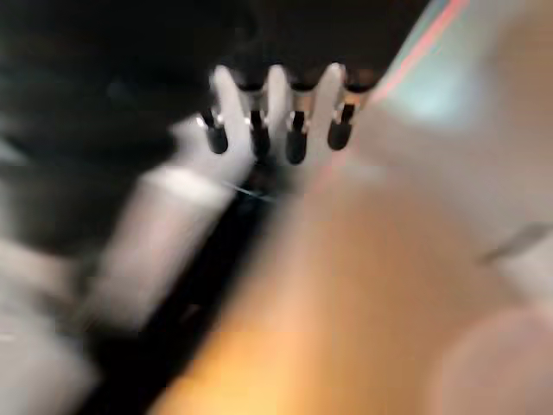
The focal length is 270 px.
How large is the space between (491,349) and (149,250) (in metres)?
0.205

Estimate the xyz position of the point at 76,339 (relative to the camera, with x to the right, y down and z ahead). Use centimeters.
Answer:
(-10.1, 6.4, 14.8)

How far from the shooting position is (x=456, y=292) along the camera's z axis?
0.553ft

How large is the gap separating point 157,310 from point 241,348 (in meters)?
0.059

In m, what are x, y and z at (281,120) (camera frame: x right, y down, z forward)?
(0.012, -0.065, 0.177)

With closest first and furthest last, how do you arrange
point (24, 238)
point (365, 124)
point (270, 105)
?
point (24, 238) → point (270, 105) → point (365, 124)

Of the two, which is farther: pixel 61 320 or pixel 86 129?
pixel 61 320

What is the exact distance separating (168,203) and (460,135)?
22.2cm

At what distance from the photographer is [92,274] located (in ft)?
0.407

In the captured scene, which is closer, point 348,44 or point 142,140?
point 348,44

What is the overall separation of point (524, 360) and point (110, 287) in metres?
0.213

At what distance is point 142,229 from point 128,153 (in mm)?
87

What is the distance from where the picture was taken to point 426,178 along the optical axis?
20.9 centimetres

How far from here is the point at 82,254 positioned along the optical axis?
5.03 inches

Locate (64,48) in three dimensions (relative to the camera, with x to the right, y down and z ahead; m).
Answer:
(-0.038, -0.033, 0.052)

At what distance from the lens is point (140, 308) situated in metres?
0.141

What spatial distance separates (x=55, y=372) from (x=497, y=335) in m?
0.238

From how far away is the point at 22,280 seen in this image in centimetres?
13.9

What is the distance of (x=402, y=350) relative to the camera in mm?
163

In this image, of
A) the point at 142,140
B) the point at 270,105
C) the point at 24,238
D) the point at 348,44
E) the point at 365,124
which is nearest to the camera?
the point at 348,44

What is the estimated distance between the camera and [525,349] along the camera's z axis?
0.463 feet

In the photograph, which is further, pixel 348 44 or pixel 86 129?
pixel 86 129

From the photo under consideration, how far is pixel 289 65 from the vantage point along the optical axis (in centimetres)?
6.1
